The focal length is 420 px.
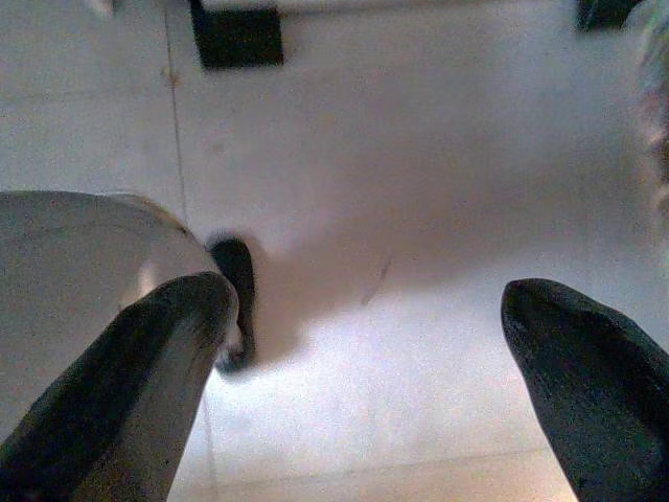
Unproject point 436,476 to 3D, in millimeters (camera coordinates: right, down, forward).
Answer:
(152, 341, 626)

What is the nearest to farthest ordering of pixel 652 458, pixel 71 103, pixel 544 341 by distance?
1. pixel 652 458
2. pixel 544 341
3. pixel 71 103

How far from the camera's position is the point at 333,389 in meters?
0.617

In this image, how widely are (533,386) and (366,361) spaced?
1.799 ft

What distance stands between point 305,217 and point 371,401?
0.287m

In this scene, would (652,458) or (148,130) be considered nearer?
(652,458)

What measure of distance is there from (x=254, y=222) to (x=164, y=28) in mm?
293

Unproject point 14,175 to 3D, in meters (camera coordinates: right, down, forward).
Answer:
(-0.442, -0.099, 0.580)

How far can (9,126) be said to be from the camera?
0.577 m

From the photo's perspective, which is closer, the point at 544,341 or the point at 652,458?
the point at 652,458

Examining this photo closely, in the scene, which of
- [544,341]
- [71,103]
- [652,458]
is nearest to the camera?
[652,458]

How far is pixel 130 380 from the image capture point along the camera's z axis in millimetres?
63

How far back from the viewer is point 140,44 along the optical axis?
22.80 inches

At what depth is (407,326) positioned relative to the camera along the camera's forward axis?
62.5cm

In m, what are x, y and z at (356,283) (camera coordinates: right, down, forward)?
(0.033, 0.054, 0.616)

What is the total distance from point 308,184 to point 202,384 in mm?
524

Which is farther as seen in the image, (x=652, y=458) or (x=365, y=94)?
(x=365, y=94)

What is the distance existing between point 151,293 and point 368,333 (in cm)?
55.5

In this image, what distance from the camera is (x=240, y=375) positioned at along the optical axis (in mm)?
606

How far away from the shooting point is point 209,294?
0.302 feet

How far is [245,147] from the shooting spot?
0.591 metres

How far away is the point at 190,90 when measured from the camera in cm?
58.4

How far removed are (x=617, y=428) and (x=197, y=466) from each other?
0.658 m
